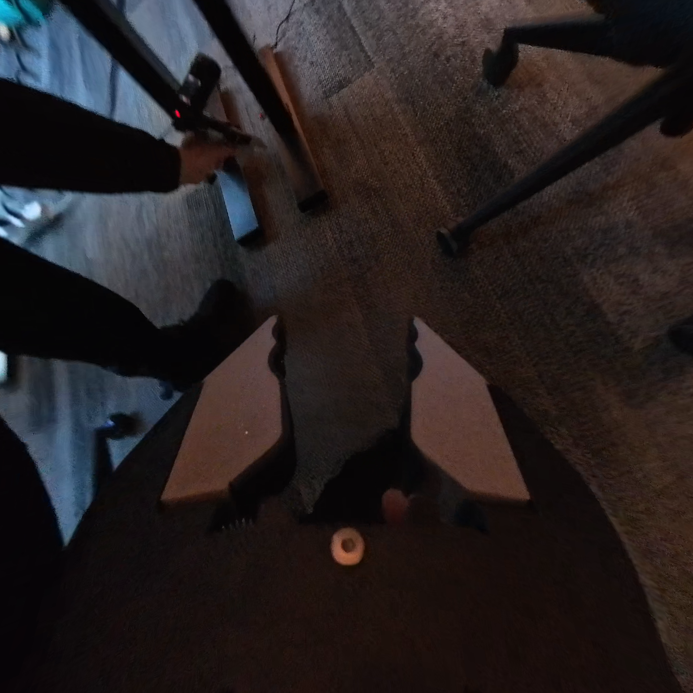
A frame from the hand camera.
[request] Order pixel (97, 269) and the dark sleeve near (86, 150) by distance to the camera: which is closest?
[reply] the dark sleeve near (86, 150)
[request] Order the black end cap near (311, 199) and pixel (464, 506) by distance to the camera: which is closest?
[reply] pixel (464, 506)
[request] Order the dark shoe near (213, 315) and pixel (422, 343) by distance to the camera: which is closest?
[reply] pixel (422, 343)
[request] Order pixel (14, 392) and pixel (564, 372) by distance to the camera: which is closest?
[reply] pixel (564, 372)
